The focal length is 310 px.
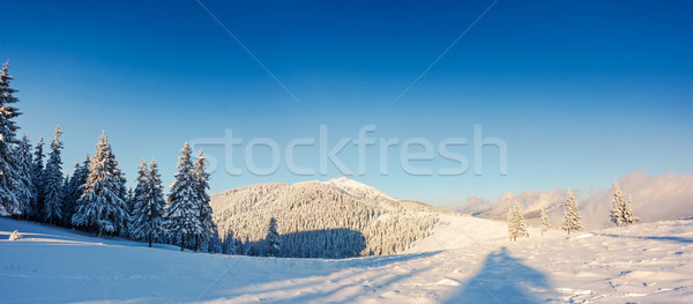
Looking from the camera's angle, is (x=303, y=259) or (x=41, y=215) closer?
(x=303, y=259)

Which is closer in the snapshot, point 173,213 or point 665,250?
point 665,250

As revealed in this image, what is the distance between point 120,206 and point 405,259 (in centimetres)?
3876

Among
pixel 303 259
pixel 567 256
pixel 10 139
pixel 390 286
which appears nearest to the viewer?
pixel 390 286

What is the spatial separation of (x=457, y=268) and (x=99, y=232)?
4317 centimetres

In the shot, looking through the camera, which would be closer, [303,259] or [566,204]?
[303,259]

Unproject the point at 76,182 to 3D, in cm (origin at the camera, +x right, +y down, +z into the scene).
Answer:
(-3769, 420, 4359)

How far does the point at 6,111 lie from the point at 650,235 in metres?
43.3

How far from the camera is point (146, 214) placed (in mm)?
40344

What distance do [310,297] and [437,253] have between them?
1570cm

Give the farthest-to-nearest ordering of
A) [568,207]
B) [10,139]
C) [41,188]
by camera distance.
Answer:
[568,207]
[41,188]
[10,139]

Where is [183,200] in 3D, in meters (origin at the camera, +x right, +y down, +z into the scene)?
(-18.35, 5.45, 35.03)

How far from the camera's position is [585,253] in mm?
12711

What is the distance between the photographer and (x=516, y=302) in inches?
301

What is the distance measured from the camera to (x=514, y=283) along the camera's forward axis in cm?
955

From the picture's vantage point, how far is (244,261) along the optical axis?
16344 mm

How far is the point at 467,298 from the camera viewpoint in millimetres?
8320

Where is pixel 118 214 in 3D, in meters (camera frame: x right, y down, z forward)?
(-28.13, 7.69, 38.47)

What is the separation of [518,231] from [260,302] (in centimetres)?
6894

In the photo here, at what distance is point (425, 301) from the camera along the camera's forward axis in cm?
833

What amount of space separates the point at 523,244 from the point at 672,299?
15907mm

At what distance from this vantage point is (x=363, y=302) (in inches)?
330

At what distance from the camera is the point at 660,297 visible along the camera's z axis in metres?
6.04
